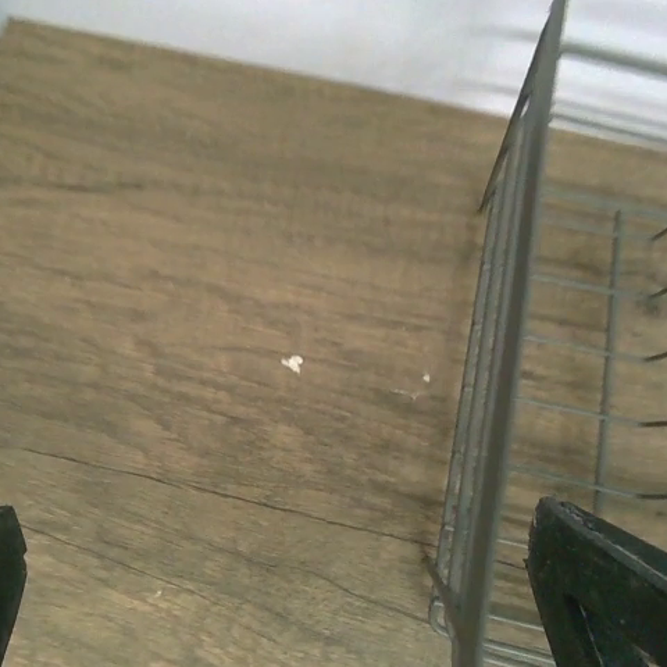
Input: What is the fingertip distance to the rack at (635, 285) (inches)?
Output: 10.2
